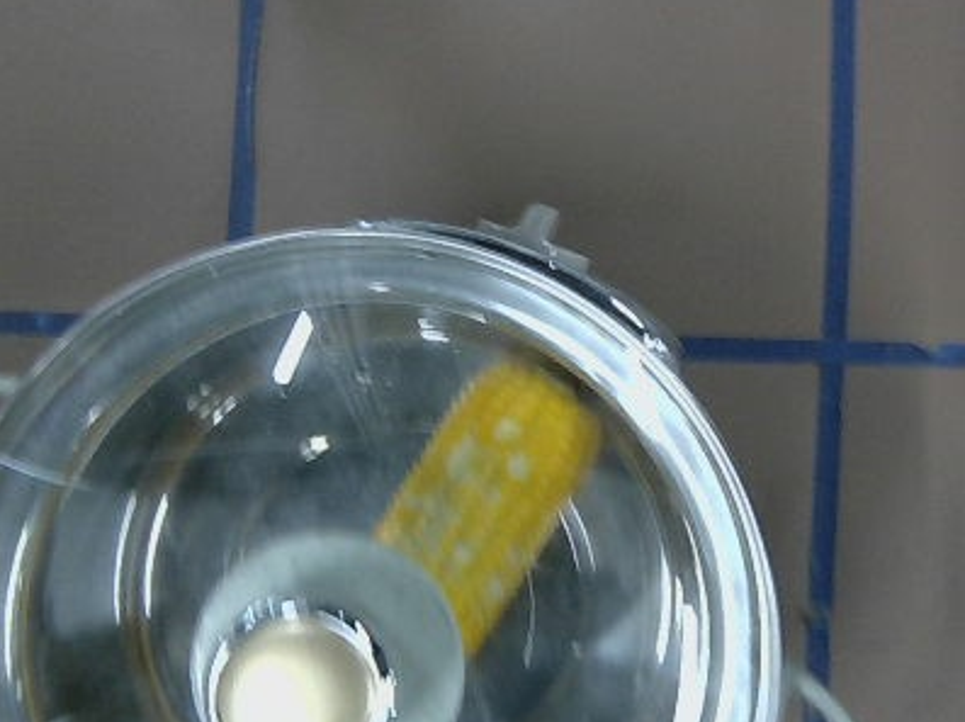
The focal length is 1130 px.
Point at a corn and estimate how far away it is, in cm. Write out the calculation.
Pixel: (472, 511)
Opposite edges: (420, 460), (548, 539)
Span in pixels = sqrt((548 - 420)^2 + (539 - 460)^2) = 150 px
True span ≈ 5.0 cm
Depth = focal length * true span / span in pixels = 1130 * 5.0 / 150 = 37.7 cm
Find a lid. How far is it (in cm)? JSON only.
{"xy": [348, 499], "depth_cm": 42.0}
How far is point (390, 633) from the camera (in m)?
0.276
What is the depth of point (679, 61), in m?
0.460
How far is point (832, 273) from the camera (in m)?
0.458
